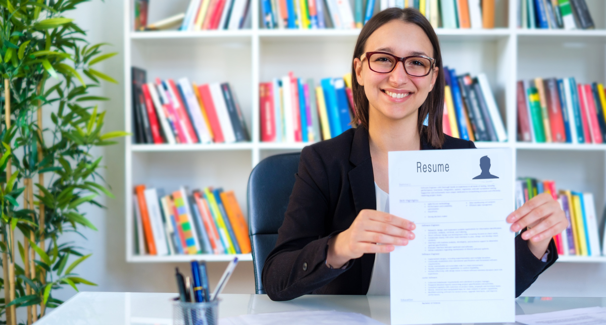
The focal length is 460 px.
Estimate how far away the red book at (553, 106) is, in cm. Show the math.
Endpoints: (550, 78), (559, 142)
Actual size ≈ 28.3 cm
Size in pixels = √((559 - 550)² + (142 - 78)²) = 65 px
Distance = focal length · actual size / size in pixels = 460 · 28.3 / 65 = 200.3 cm
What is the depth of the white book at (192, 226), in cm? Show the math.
Endpoints: (183, 185), (197, 252)
Actual size ≈ 31.0 cm
Size in pixels = √((197 - 183)² + (252 - 185)²) = 68 px
Distance = focal length · actual size / size in pixels = 460 · 31.0 / 68 = 209.7 cm
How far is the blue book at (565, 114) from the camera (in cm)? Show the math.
Endpoints: (559, 78), (569, 142)
Actual size ≈ 28.4 cm
Size in pixels = √((569 - 559)² + (142 - 78)²) = 65 px
Distance = focal length · actual size / size in pixels = 460 · 28.4 / 65 = 201.0 cm
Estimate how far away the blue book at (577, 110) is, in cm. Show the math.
Endpoints: (571, 76), (581, 143)
Actual size ≈ 29.1 cm
Size in pixels = √((581 - 571)² + (143 - 76)²) = 68 px
Distance = focal length · actual size / size in pixels = 460 · 29.1 / 68 = 196.9 cm
